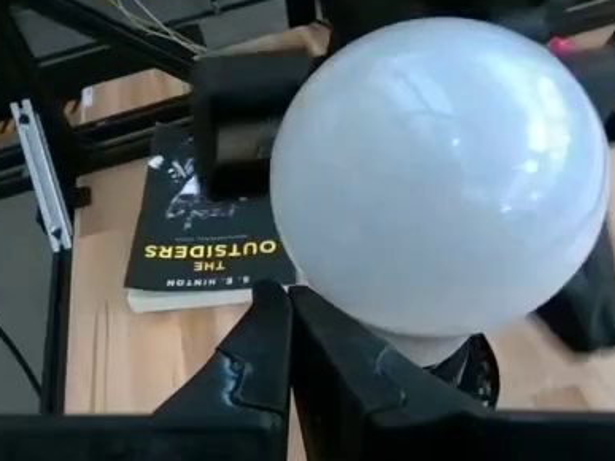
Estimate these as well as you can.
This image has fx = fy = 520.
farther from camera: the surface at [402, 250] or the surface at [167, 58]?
The surface at [167, 58].
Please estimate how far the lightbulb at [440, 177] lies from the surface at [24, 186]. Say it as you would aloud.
Five hundred sixty-nine millimetres.
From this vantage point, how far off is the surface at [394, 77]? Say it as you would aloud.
Eighty-seven millimetres.
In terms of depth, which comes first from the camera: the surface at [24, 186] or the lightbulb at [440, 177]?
The lightbulb at [440, 177].
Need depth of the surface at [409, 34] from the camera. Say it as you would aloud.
Ninety millimetres.
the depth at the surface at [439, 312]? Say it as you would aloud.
Ninety-six millimetres.
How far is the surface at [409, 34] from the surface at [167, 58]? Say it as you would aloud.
Four hundred forty-five millimetres.
